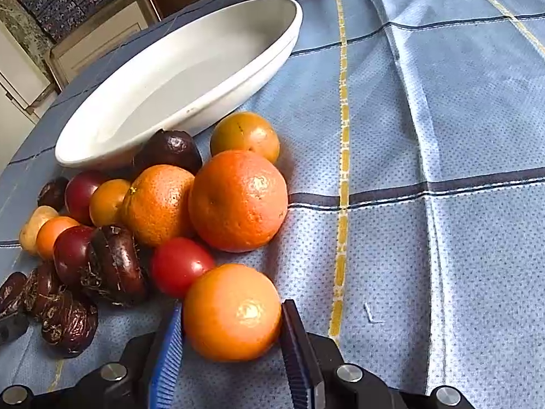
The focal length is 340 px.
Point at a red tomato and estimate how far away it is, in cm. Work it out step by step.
Location: (180, 260)
Edges: (156, 285), (198, 244)
Size in pixels = √((198 − 156)² + (285 − 244)²) = 59 px
Actual size ≈ 2.7 cm
Depth = focal length × actual size ÷ size in pixels = 340 × 2.7 ÷ 59 = 15.6 cm
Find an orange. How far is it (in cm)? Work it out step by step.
Location: (238, 203)
Edges: (226, 250), (251, 152)
Size in pixels = √((251 − 226)² + (250 − 152)²) = 101 px
Actual size ≈ 4.4 cm
Depth = focal length × actual size ÷ size in pixels = 340 × 4.4 ÷ 101 = 14.8 cm
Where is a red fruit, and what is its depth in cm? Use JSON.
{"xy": [71, 245], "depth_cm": 17.8}
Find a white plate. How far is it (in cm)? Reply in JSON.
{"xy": [198, 72], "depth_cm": 31.0}
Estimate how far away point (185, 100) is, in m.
0.28
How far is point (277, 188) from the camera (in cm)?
14.1
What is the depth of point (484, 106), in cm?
13.5
